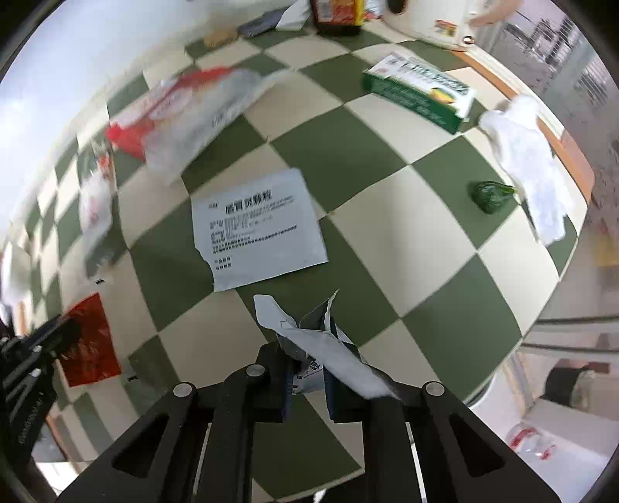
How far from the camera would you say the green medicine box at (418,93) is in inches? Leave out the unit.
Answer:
6
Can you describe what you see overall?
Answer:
My dark gripper is holding a crumpled piece of whitish wrapper over a table. Scattered around are empty-looking packets, a small box, a crumpled white tissue and a small shiny green lump. A white mug stands near the far edge.
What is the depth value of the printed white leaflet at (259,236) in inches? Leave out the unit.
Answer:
6
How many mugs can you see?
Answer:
I can see one mug.
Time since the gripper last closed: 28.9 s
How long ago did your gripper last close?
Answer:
28.9 s ago
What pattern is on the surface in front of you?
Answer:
It has a checkered pattern of dark green and cream squares.
